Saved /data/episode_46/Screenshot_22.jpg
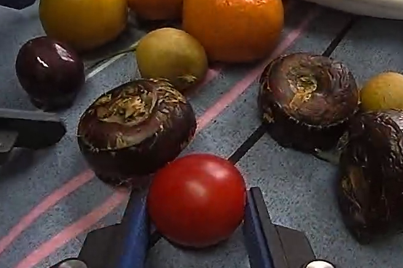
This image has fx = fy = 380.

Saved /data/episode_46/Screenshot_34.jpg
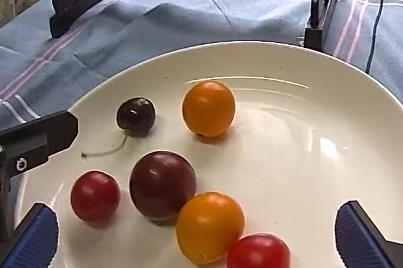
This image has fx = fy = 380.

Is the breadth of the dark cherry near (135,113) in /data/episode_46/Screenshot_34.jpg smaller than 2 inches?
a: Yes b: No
a
